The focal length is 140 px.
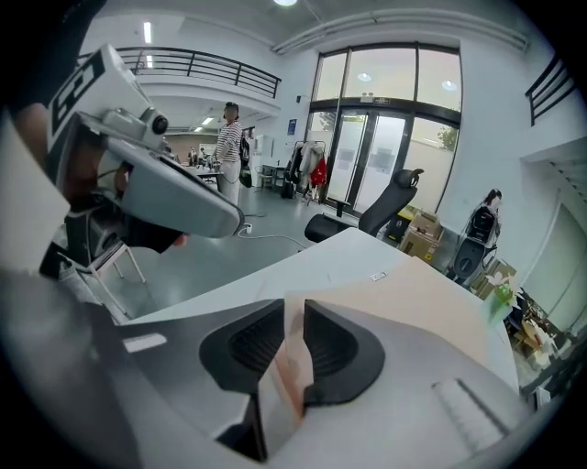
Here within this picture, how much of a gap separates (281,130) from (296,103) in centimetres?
90.2

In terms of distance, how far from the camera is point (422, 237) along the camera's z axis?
148.7cm

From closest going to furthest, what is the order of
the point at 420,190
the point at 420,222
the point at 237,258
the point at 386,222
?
the point at 386,222 < the point at 237,258 < the point at 420,222 < the point at 420,190

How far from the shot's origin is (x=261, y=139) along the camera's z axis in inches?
148.49

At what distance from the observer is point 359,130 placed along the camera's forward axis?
2.496 metres

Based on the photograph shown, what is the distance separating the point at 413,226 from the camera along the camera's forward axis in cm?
177.3

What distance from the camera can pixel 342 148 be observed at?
287.1cm

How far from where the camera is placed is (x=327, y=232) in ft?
3.451

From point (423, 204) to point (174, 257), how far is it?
12.728 feet

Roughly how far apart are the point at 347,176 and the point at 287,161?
178.1 centimetres

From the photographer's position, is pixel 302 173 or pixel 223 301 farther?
pixel 302 173

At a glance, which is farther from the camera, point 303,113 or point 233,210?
point 303,113

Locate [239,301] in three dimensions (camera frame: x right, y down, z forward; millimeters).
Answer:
(-88, 110, 195)

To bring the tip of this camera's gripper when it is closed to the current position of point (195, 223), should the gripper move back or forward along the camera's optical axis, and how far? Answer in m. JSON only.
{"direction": "back", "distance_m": 0.029}

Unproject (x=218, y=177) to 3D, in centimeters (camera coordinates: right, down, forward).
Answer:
(-101.0, -72.0, 161.0)

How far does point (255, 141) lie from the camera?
4.002 meters

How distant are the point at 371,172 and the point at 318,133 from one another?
1.752 metres

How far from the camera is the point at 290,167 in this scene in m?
3.477

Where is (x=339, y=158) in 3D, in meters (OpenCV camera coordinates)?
(1.051, -1.768, 2.987)

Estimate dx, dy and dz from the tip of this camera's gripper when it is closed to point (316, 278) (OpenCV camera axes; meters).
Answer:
(0.049, 0.039, 0.159)

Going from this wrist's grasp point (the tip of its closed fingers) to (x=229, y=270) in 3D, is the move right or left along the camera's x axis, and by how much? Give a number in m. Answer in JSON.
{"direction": "left", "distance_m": 0.614}

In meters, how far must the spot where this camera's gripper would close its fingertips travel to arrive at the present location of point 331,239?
0.331

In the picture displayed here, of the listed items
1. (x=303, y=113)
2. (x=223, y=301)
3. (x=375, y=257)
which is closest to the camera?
(x=223, y=301)

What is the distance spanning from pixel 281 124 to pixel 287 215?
3170 mm

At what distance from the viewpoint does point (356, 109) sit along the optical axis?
234.7cm

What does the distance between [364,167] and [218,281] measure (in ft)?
10.734

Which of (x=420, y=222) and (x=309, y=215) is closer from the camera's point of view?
(x=420, y=222)
